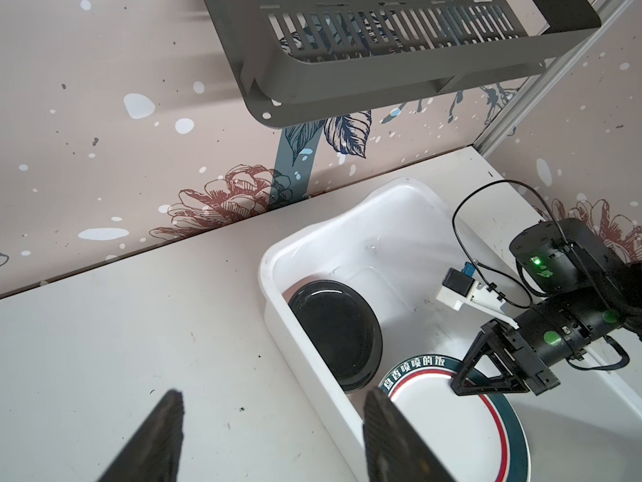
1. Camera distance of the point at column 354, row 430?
0.316 meters
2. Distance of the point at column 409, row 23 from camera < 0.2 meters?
no
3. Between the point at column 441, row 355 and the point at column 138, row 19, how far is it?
0.514 meters
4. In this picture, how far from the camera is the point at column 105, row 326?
0.412 meters
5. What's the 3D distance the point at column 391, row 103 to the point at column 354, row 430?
0.280 meters
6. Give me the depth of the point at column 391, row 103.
0.288 meters
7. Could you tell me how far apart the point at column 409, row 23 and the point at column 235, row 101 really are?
0.213 meters
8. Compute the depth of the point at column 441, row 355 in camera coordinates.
0.479 meters
